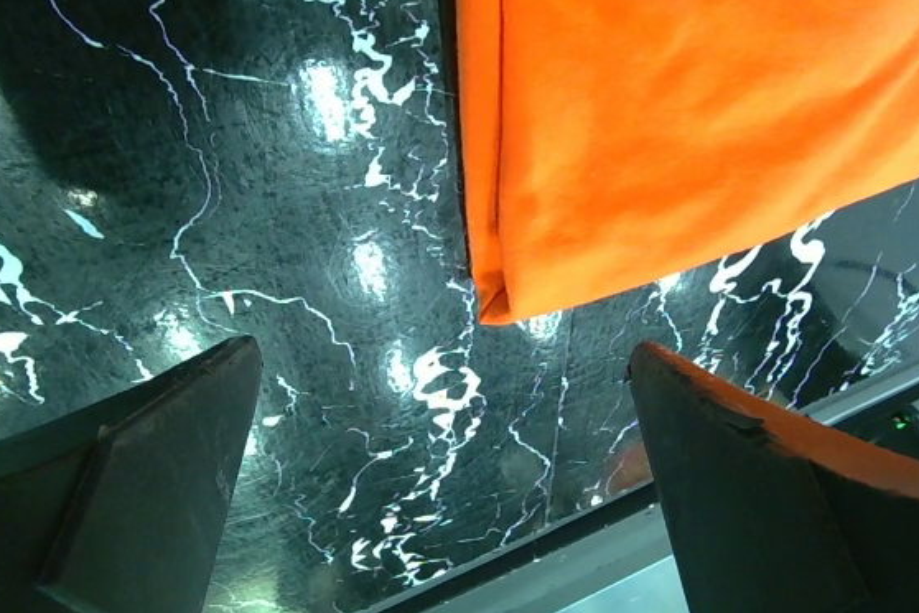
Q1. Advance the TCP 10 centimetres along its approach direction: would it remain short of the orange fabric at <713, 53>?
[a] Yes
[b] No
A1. b

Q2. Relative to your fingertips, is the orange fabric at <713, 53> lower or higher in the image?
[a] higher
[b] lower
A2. a

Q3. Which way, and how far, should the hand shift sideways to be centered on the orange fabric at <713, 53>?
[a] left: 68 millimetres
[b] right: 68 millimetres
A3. b

